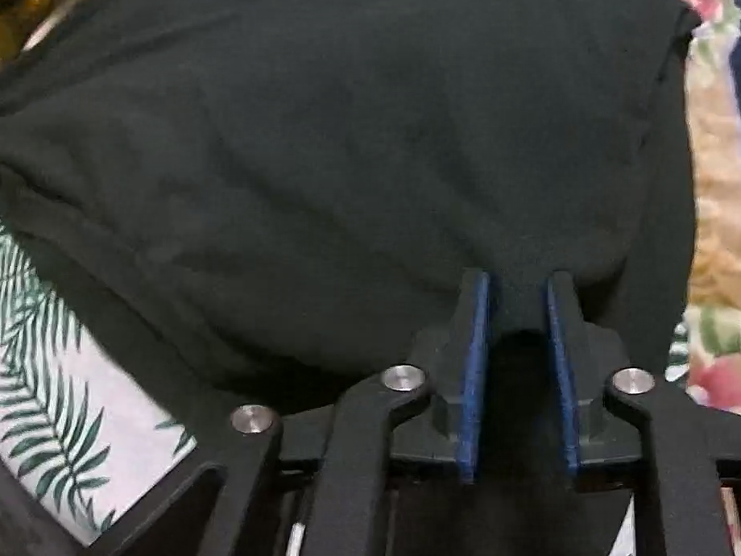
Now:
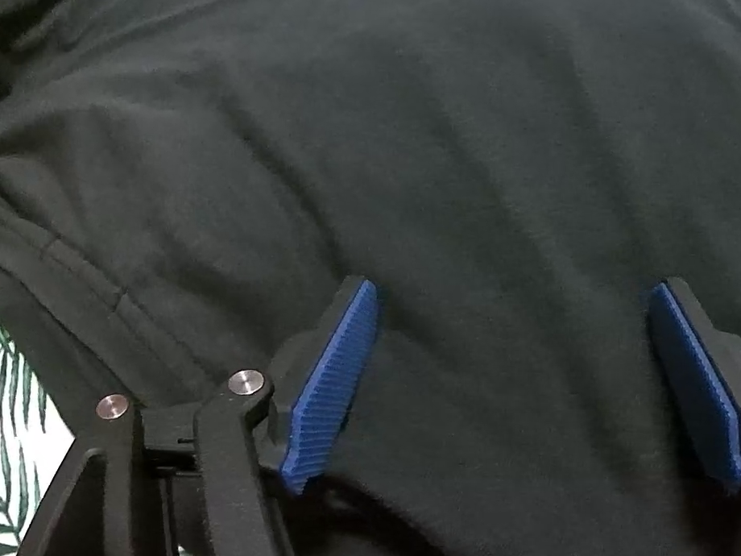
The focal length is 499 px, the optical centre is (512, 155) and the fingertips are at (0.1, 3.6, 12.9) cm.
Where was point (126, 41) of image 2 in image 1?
[130, 58]
